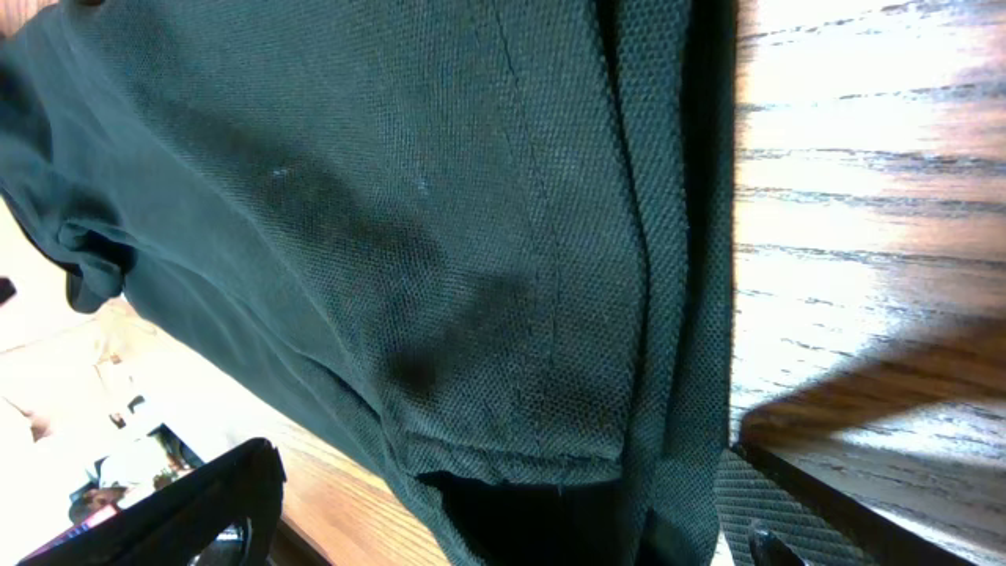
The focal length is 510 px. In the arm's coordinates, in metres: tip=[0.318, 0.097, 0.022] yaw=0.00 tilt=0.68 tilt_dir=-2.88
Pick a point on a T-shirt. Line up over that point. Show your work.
T-shirt: at (393, 191)
Spot straight below the gripper: (497, 468)
Gap right in the image ≈ -0.042 m
Gap up in the image ≈ 0.038 m
Image right, in the arm's axes = (cos(yaw), sin(yaw)) = (cos(0.00), sin(0.00)) = (1.000, 0.000)
Image up, in the arm's axes = (-sin(yaw), cos(yaw)) = (0.000, 1.000)
Move = gap right × image right + gap up × image up = -0.042 × (1.000, 0.000) + 0.038 × (0.000, 1.000) = (-0.042, 0.038) m
New position = tip + move = (0.318, 0.097) + (-0.042, 0.038) = (0.276, 0.135) m
Distance to move = √((-0.042)² + 0.038²) = 0.057 m
Lined up before moving (within 0.02 m)? 0.057 ≥ 0.02, so no
